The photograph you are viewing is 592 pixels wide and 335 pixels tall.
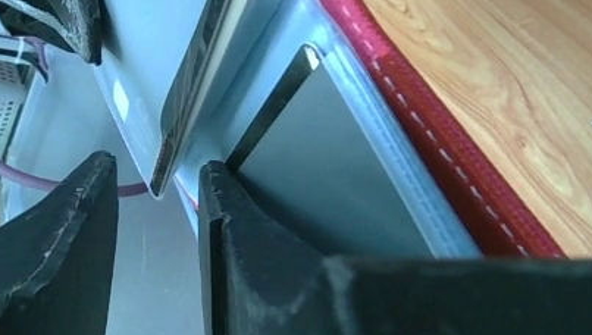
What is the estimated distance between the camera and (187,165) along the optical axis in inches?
5.91

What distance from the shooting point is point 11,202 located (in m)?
0.868

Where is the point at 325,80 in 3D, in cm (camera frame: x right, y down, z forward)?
(0.4, -1.3, 9.7)

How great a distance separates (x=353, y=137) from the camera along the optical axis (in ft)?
0.313

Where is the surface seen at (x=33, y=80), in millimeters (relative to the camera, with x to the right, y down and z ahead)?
(-370, -121, 838)

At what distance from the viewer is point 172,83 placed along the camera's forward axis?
12.8 centimetres

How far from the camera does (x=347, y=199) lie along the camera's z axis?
0.100 m

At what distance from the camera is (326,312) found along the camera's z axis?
0.116 ft

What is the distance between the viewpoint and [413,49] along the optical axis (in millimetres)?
310

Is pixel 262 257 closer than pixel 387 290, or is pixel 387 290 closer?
pixel 387 290

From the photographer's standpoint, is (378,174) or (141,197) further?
(141,197)

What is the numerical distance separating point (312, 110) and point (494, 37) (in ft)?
0.647

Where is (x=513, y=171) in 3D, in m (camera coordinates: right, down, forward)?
(0.084, 0.000, 0.268)

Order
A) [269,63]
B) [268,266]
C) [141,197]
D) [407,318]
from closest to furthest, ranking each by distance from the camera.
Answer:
[407,318] → [268,266] → [269,63] → [141,197]

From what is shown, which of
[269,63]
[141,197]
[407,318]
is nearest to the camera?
[407,318]

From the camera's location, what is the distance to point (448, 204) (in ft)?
0.296

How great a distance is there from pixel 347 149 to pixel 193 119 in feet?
0.140

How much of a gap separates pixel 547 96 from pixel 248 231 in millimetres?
195

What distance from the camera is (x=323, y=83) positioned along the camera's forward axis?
9.8 centimetres

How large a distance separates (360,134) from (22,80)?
2.899 ft

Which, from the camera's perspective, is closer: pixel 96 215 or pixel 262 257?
pixel 262 257

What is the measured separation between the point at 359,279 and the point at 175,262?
1.478 ft

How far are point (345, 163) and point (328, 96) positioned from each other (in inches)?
0.41
